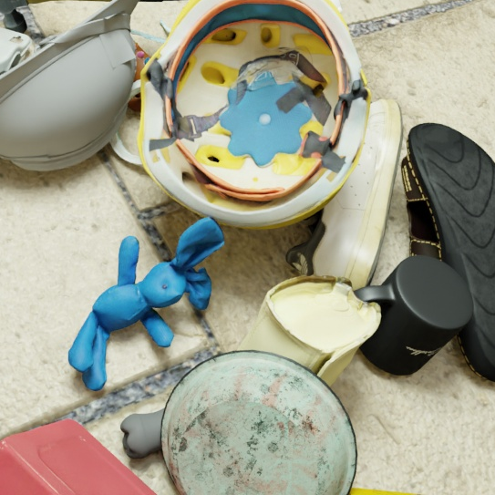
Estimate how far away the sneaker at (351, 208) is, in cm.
87.1
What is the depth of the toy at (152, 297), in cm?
75.2
